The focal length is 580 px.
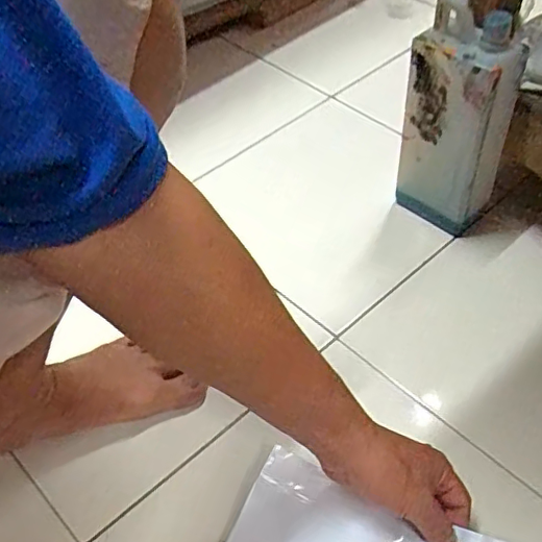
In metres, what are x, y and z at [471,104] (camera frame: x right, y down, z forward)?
(0.197, -0.157, 0.584)

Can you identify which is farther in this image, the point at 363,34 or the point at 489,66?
the point at 363,34

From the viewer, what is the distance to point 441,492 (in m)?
0.41

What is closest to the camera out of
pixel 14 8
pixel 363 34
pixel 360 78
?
pixel 14 8

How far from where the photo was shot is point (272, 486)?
1.483ft

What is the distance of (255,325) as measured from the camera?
341 mm

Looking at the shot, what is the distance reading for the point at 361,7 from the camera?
3.417 feet

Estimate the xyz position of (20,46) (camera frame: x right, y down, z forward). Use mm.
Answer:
(-98, -86, 253)

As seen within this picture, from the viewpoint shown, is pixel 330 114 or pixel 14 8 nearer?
pixel 14 8

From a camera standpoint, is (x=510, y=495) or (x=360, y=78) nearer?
(x=510, y=495)

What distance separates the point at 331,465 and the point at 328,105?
0.61 m

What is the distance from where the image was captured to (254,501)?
44.9 cm

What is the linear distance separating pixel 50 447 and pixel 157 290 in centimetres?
27.7

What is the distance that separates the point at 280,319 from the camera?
0.35 m

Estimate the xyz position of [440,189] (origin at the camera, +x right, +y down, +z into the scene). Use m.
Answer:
(0.192, -0.088, 0.661)

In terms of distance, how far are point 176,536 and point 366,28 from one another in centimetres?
84.5

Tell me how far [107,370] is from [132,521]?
136 millimetres

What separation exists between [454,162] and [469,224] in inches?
3.09

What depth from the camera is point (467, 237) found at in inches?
26.75

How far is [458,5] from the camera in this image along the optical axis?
56.1 centimetres

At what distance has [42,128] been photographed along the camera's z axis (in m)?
0.27

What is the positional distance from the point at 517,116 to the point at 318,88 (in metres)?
0.36

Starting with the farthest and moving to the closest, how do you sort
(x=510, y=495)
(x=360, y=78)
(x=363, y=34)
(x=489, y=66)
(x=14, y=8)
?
(x=363, y=34), (x=360, y=78), (x=510, y=495), (x=489, y=66), (x=14, y=8)
